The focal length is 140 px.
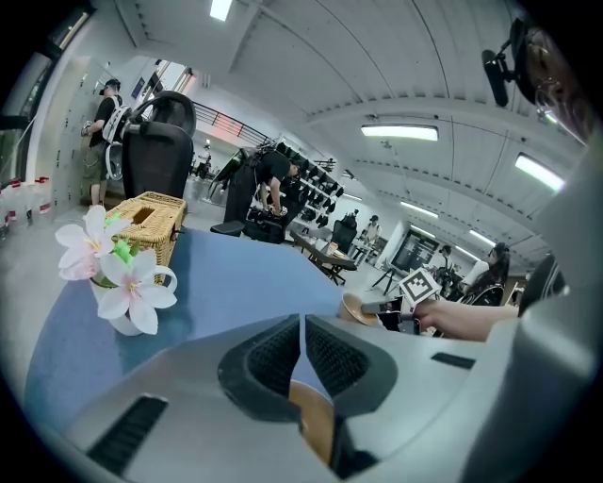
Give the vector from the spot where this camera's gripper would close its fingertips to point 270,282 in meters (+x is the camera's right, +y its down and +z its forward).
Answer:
(-0.084, 0.051, 0.264)

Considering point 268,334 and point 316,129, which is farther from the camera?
point 316,129

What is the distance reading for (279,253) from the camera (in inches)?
23.07

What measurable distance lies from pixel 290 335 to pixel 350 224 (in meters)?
2.682

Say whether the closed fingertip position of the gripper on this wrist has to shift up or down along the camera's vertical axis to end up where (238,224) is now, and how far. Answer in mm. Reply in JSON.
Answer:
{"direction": "up", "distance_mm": 170}

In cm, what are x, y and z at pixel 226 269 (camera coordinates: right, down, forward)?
(-18.3, 6.4, 33.6)

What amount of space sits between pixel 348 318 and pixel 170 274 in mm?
351

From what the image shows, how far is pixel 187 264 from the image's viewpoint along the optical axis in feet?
0.899

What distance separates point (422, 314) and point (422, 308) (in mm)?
18

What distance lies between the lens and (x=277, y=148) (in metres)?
2.167

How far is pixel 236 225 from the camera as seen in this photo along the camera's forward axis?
0.749 meters

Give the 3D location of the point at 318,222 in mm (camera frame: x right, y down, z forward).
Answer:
(499, -546, 3498)

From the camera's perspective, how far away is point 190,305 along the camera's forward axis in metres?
0.196

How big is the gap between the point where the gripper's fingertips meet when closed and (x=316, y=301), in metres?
0.293

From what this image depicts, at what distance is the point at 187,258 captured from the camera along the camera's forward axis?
29.4 centimetres

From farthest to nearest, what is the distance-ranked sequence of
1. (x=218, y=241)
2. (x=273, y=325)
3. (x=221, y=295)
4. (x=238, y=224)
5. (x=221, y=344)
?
(x=238, y=224)
(x=218, y=241)
(x=221, y=295)
(x=273, y=325)
(x=221, y=344)

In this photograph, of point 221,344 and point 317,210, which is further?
point 317,210

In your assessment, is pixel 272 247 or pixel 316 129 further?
pixel 316 129

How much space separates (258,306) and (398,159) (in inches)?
136.48

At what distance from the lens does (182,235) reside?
362mm

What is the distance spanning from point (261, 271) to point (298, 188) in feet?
8.521

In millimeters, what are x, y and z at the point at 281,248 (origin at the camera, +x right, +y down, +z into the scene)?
(-81, 21, 645)

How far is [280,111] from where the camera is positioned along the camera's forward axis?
2374mm

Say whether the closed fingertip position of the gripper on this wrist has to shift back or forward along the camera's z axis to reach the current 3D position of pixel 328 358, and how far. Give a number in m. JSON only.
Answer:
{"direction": "back", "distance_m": 0.039}

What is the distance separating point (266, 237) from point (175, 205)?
1.402 m

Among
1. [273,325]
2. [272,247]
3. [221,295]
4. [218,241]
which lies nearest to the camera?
[273,325]

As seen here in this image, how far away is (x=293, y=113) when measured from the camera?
2.451 m
